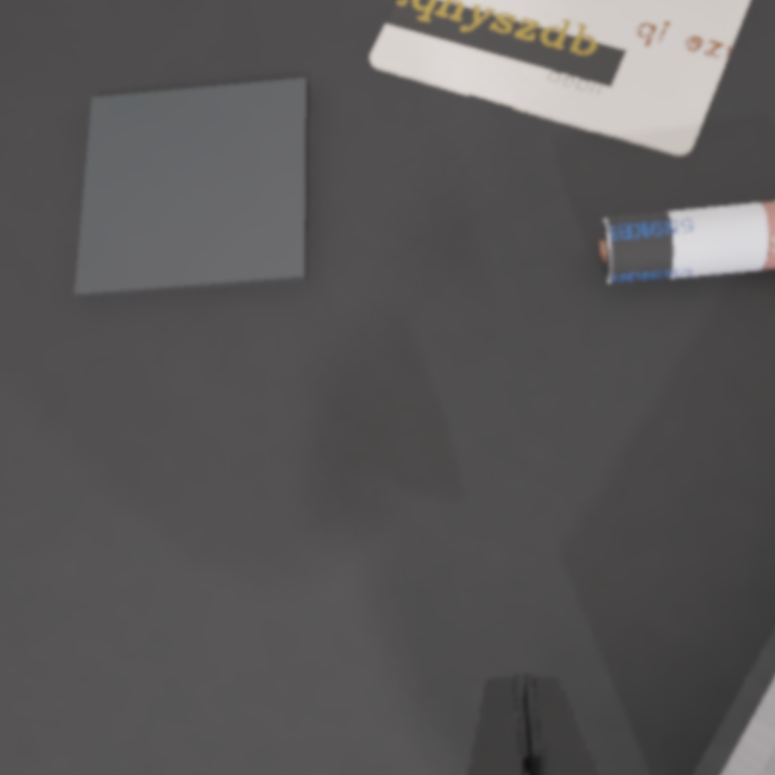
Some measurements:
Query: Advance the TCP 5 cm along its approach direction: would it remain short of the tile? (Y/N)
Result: Y
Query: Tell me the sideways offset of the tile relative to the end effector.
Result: 7.4 cm left
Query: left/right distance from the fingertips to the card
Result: 2.0 cm right
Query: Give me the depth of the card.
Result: Approximately 21.8 cm
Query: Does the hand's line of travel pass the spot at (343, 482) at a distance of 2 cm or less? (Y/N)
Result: N
